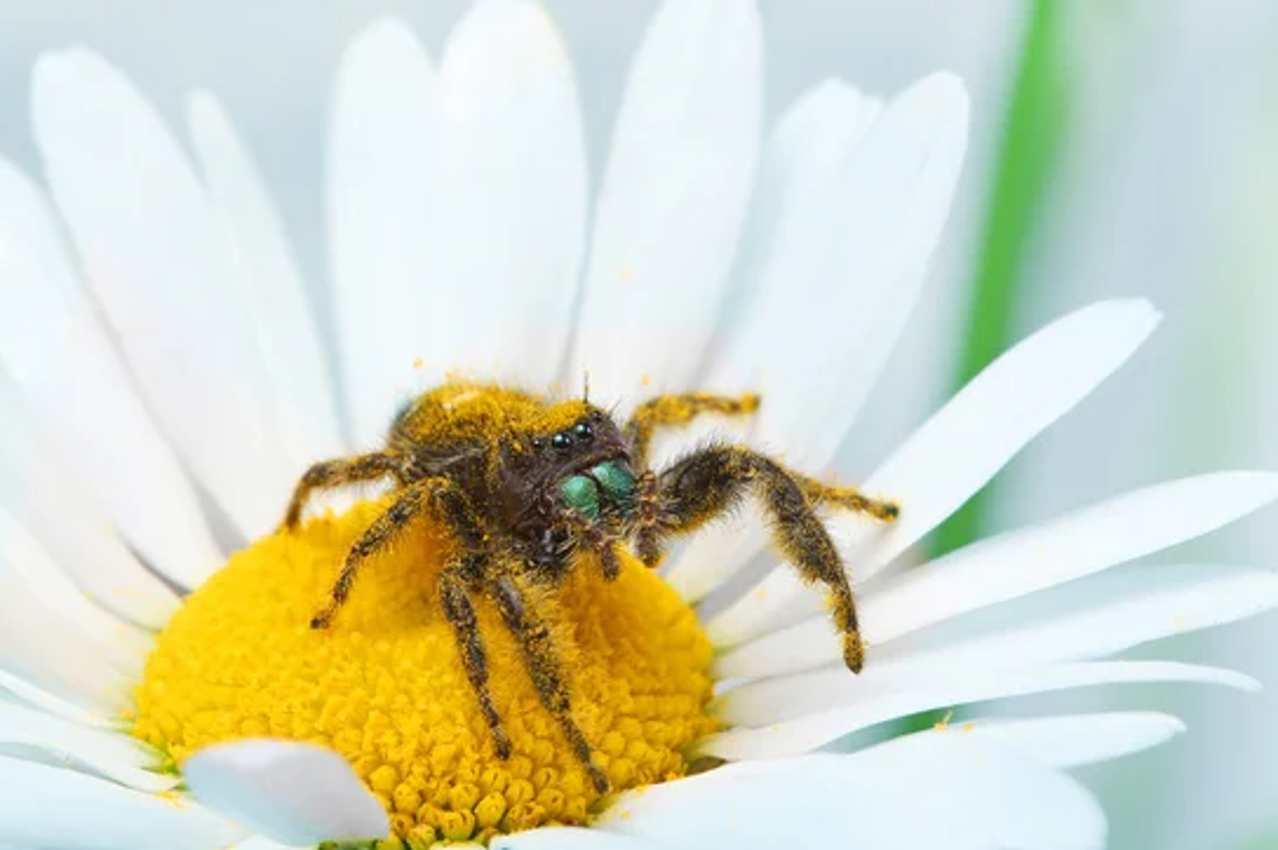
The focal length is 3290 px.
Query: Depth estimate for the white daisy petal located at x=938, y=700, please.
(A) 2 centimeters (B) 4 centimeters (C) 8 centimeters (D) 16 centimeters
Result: C
